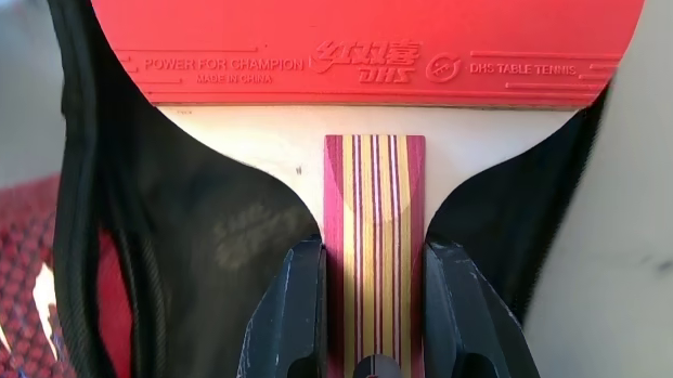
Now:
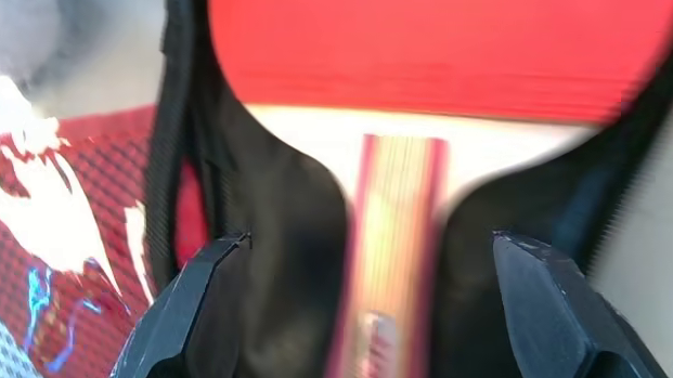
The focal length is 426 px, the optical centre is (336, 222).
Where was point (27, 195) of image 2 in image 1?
out of view
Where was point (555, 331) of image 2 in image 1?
on the gripper
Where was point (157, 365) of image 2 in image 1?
on the gripper
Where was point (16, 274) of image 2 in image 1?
out of view
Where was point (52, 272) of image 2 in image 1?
out of view
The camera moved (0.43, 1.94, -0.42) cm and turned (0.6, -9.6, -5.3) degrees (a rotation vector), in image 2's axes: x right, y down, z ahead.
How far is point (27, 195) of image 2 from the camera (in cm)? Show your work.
Match in image 1: out of view, so can't triangulate
Depth ≈ 18.5 cm
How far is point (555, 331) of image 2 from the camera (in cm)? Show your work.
Match in image 1: it moves with the camera, so can't triangulate
Depth ≈ 9.2 cm
